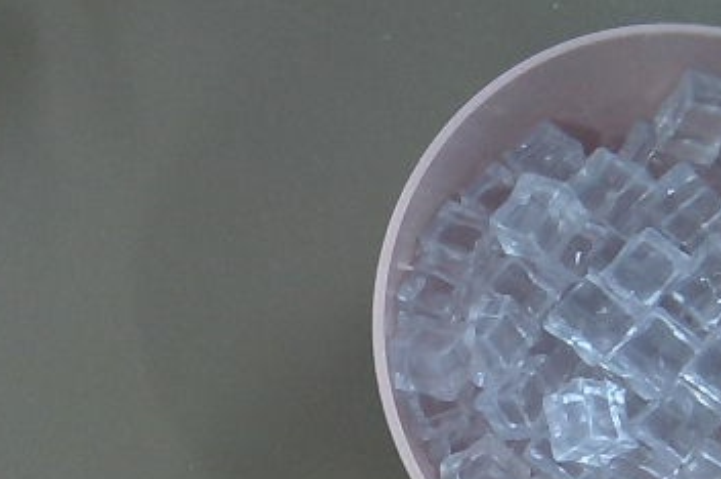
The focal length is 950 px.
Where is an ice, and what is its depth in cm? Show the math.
Location: (584, 412)
Endpoints: (577, 380), (598, 466)
Span in the image = sqrt((598 - 577)**2 + (466 - 380)**2) = 89 px
Physical span ~ 3.0 cm
Depth = focal length * physical span / span in the image = 950 * 3.0 / 89 = 32.0 cm
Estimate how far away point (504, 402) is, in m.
0.325
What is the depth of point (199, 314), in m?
0.382
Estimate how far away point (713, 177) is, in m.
0.339
